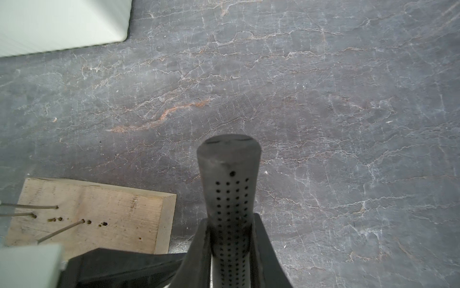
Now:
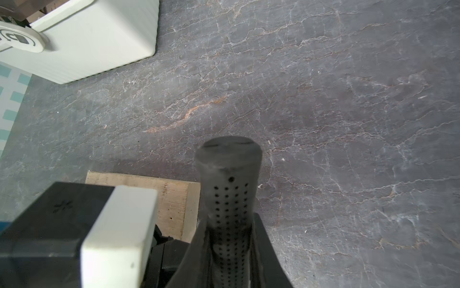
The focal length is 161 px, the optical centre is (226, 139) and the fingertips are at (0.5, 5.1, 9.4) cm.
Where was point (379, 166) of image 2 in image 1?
[352, 183]
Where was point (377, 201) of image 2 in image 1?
[350, 216]
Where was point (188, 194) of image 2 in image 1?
[162, 210]
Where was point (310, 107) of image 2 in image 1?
[294, 121]
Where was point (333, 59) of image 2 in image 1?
[317, 75]
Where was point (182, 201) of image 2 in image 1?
[154, 218]
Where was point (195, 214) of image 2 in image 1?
[168, 230]
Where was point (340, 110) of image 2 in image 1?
[321, 126]
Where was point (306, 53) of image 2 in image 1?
[292, 66]
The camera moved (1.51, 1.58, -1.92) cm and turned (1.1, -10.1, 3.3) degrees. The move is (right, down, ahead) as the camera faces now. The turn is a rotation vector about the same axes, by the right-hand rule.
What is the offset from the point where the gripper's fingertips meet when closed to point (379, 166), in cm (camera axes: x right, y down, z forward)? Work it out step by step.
Same point in image 1: (352, 183)
Lens distortion: small
Without the rotation = (352, 183) rotated by (-1.1, 10.1, -3.3) degrees = (410, 185)
Disparity in x = 410 - 379 = 31 px
Pixels from centre = 410 - 226 = 184 px
Depth = (focal length * move right - pixels from centre * move ahead) / disparity = (161 * 1.51 - 184 * (-1.92)) / 31 = (243.11 - (-353.28)) / 31 = 596.39 / 31 = 19.2 cm
Right of the camera ~ 18.4 cm
Down from the camera ~ 3.0 cm
Offset = (right, down, depth) - fingertips = (18.4, 3.0, 19.2) - (0.5, 5.1, 9.4) = (17.9, -2.1, 9.8) cm
Between the fingers? no
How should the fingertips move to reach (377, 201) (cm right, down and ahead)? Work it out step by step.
Same point in image 1: (350, 216)
Lens distortion: small
Without the rotation = (350, 216) rotated by (-1.1, 10.1, -3.3) degrees = (410, 225)
Disparity in x = 410 - 377 = 33 px
Pixels from centre = 410 - 226 = 184 px
Depth = (focal length * move right - pixels from centre * move ahead) / disparity = (161 * 1.51 - 184 * (-1.92)) / 33 = (243.11 - (-353.28)) / 33 = 596.39 / 33 = 18.1 cm
Right of the camera ~ 17.1 cm
Down from the camera ~ 6.4 cm
Offset = (right, down, depth) - fingertips = (17.1, 6.4, 18.1) - (0.5, 5.1, 9.4) = (16.6, 1.3, 8.7) cm
Between the fingers? no
